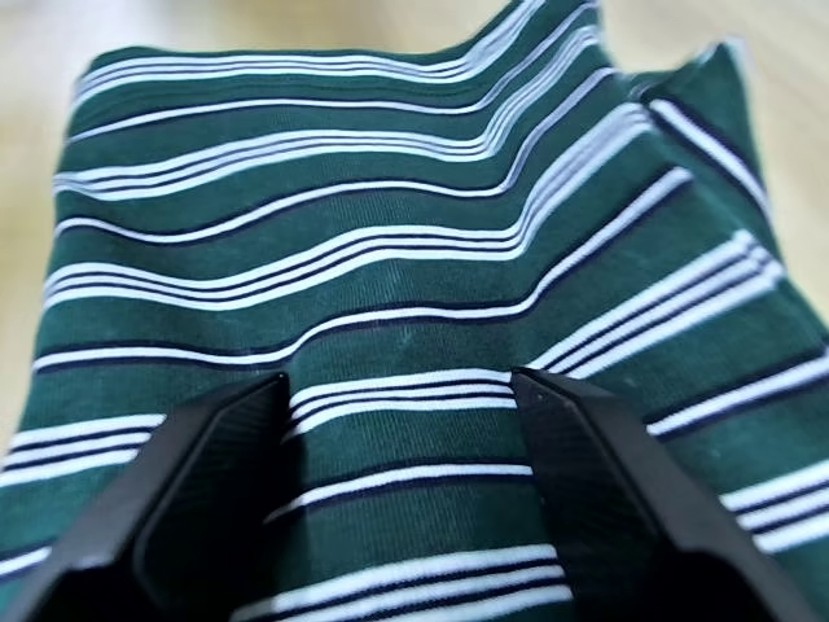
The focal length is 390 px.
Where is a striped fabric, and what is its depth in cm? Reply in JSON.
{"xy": [393, 230], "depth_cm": 12.0}
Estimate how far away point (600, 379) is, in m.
0.10
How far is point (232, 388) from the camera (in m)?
0.08
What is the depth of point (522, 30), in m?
0.15
